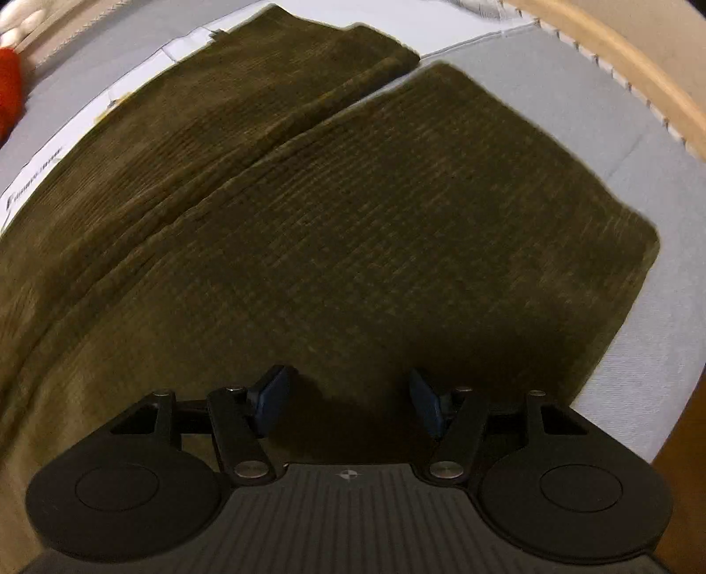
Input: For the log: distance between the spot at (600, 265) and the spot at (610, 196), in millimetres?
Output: ~70 millimetres
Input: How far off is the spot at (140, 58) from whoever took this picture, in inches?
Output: ~13.0 inches
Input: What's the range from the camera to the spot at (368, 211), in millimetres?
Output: ~194 millimetres
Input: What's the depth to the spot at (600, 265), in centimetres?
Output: ~17.2 centimetres
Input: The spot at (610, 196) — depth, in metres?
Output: ~0.189 metres
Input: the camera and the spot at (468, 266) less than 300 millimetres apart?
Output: yes
